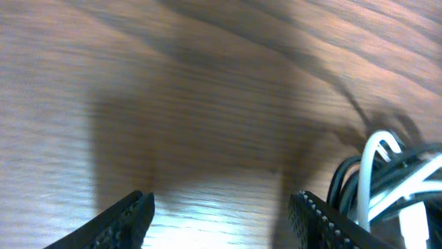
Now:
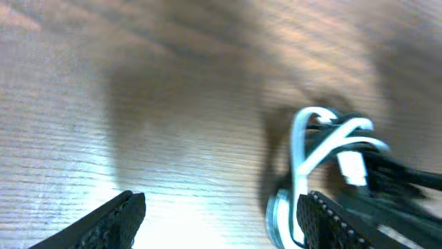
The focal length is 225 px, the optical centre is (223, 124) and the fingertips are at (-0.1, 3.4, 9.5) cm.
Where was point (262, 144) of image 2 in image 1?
[287, 184]
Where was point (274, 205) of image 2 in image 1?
out of view
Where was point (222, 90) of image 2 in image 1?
[237, 108]
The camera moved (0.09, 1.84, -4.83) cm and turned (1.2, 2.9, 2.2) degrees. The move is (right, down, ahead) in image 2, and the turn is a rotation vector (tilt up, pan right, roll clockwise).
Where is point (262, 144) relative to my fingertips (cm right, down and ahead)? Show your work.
Same point in image 1: (287, 184)
Lens distortion: small
With the camera's turn undone = (287, 184) rotated by (-1.2, -2.9, -2.2) degrees = (277, 186)
Disparity in y = 186 - 144 = 42 px
Pixels from centre = 186 - 124 = 62 px
Depth = (focal length · move down - pixels from centre · move ahead) / disparity = (225 · 1.84 - 62 · (-4.83)) / 42 = (414 - (-299.46)) / 42 = 713.46 / 42 = 17.0 cm
Right of the camera = (x - centre x) · depth / focal length = (262 - 223) · 17.0 / 225 = 2.9 cm
Down from the camera = (y - centre y) · depth / focal length = (144 - 124) · 17.0 / 225 = 1.5 cm
From the fingertips = (right, down, depth) - fingertips = (2.9, 1.5, 17.0) - (-0.1, 3.4, 9.5) = (3.0, -1.9, 7.5) cm
Between the fingers? no
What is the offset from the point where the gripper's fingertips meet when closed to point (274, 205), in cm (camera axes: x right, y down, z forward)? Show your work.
Same point in image 1: out of view, so can't triangulate
Estimated depth ≈ 16.3 cm
Right of the camera = (x - centre x) · depth / focal length = (274 - 223) · 16.3 / 225 = 3.7 cm
Down from the camera = (y - centre y) · depth / focal length = (205 - 124) · 16.3 / 225 = 5.9 cm
From the fingertips = (right, down, depth) - fingertips = (3.7, 5.9, 16.3) - (-0.1, 3.4, 9.5) = (3.8, 2.5, 6.8) cm
Between the fingers? no
